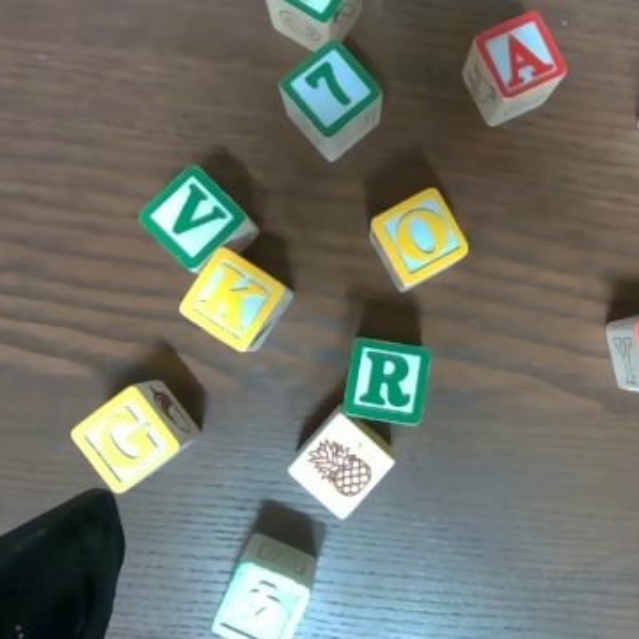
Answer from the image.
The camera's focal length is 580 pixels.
> What's the minimum gripper opening that fits around the pineapple cube @ column 343, row 465 in cm?
3.0 cm
> distance from camera to the pineapple cube @ column 343, row 465 in cm?
21.8 cm
